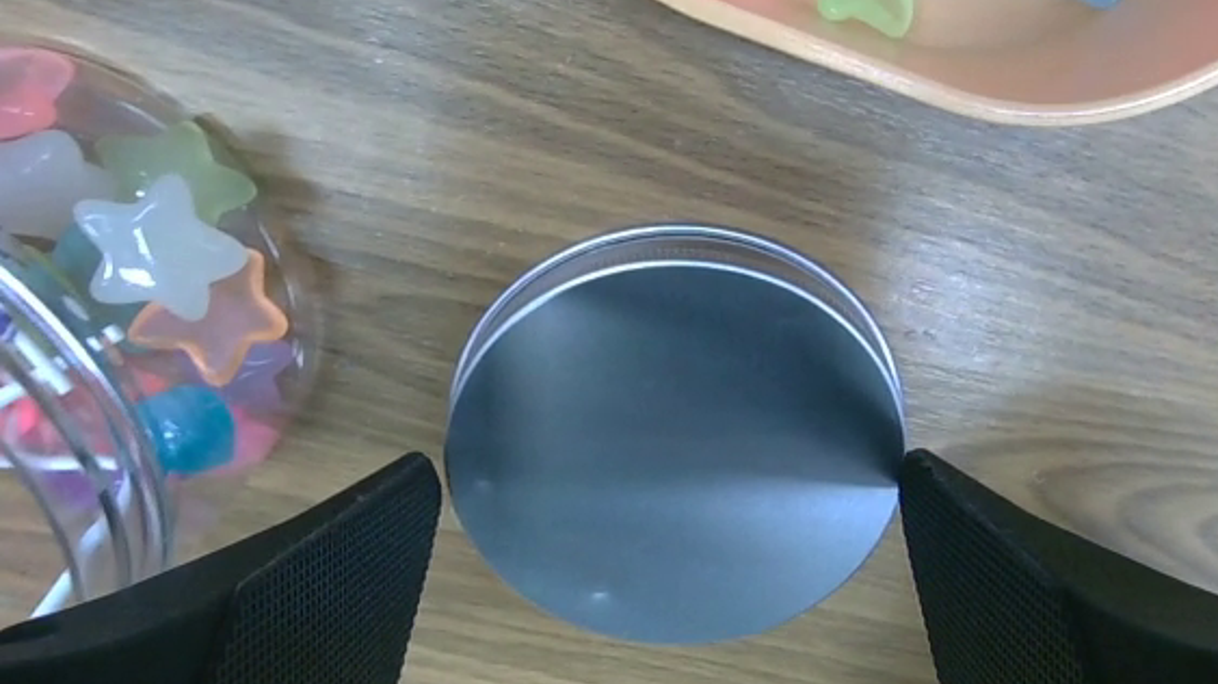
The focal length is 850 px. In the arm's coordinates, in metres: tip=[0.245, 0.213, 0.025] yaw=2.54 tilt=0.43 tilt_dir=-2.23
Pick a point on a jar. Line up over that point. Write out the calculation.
Jar: pixel (156, 308)
Going straight down, the gripper lands at: (663, 474)
Offset right in the picture ≈ -0.074 m
Offset up in the picture ≈ 0.037 m
Picture right, in the arm's axes = (cos(yaw), sin(yaw)) = (cos(2.54), sin(2.54)) = (-0.824, 0.566)
Picture up, in the arm's axes = (-sin(yaw), cos(yaw)) = (-0.566, -0.824)
Move = offset right × picture right + offset up × picture up = -0.074 × (-0.824, 0.566) + 0.037 × (-0.566, -0.824) = (0.040, -0.072) m
New position = tip + move = (0.245, 0.213) + (0.040, -0.072) = (0.285, 0.141) m
Distance to move = √(0.040² + (-0.072)²) = 0.082 m
Lined up before moving (within 0.02 m)? 0.082 ≥ 0.02, so no
